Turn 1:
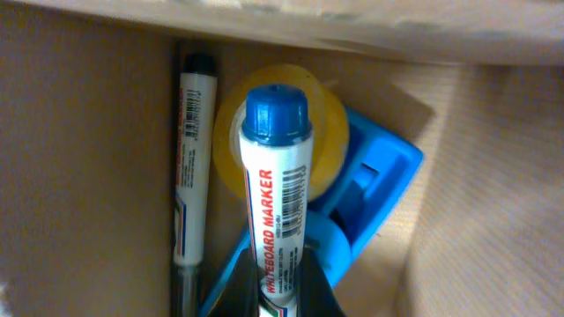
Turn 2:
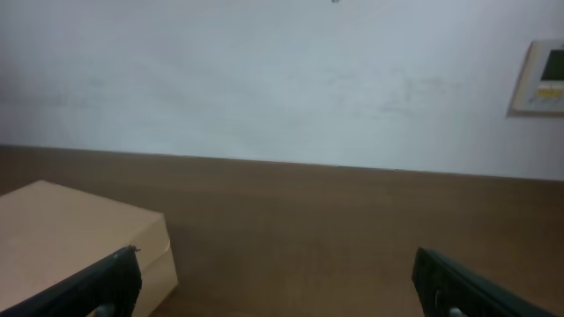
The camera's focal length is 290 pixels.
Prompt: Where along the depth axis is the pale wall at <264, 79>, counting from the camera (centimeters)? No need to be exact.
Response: approx. 59 cm

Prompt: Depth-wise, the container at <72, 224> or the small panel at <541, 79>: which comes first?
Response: the container

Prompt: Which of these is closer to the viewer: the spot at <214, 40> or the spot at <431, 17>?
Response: the spot at <431, 17>

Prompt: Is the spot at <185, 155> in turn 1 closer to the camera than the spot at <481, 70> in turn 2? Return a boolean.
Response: true

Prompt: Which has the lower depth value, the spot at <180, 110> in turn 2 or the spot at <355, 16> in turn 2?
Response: the spot at <355, 16> in turn 2

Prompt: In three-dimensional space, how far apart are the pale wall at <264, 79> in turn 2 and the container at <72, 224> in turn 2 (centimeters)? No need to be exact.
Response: approx. 42 cm

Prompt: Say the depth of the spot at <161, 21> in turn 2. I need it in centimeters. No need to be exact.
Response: approx. 58 cm

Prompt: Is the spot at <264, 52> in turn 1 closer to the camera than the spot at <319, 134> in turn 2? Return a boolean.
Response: true

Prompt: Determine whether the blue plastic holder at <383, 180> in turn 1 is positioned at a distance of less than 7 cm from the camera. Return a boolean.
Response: false

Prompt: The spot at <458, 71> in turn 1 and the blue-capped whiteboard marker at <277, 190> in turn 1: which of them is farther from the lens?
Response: the spot at <458, 71> in turn 1

